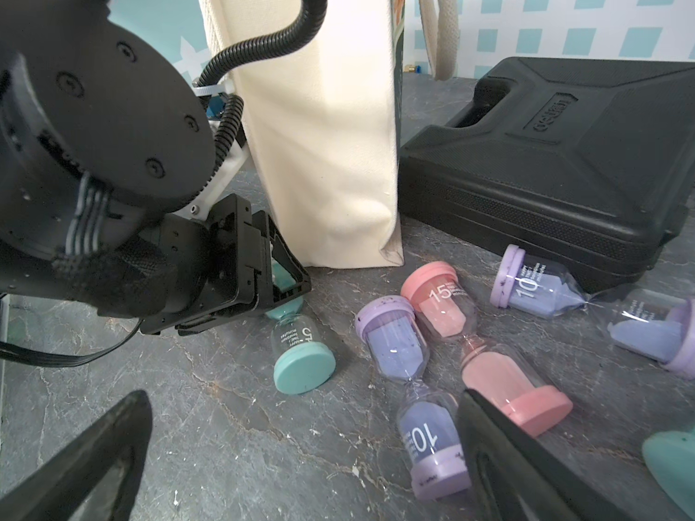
Along the gripper's pointing direction, how far is the fingertip plane from the teal hourglass at pixel (x=301, y=348), in inches? -> 3.6 in.
Align with the purple hourglass at pixel (x=422, y=402): left or right? -> Right.
Can you confirm the jaws are lined up with the teal hourglass at pixel (x=301, y=348) to within 1.2 in? (Y/N) -> N.
